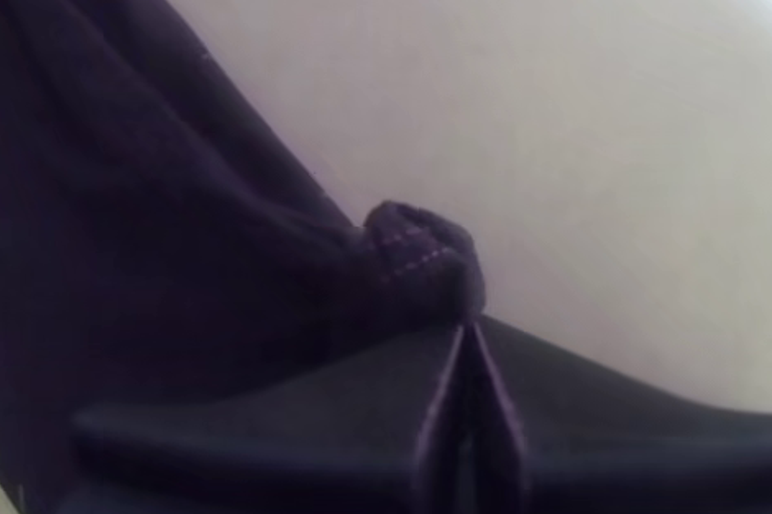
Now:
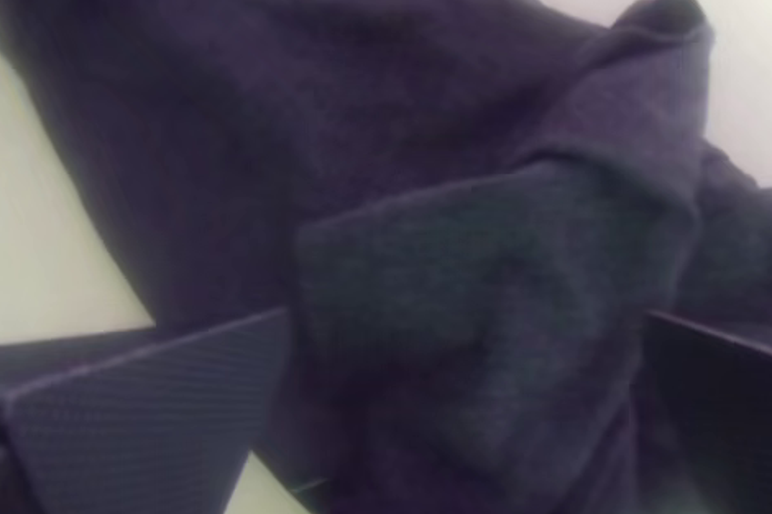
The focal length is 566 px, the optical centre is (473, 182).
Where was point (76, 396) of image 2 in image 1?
on the gripper
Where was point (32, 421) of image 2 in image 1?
on the gripper
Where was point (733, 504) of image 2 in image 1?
on the gripper
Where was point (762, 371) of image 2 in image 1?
on the gripper
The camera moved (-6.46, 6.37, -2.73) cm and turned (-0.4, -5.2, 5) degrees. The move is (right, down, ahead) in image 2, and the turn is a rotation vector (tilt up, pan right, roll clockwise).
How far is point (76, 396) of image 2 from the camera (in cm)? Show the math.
Match in image 1: it moves with the camera, so can't triangulate
Depth by eye ~ 4.6 cm
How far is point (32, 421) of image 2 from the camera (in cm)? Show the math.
Match in image 1: it moves with the camera, so can't triangulate
Depth by eye ~ 3.9 cm
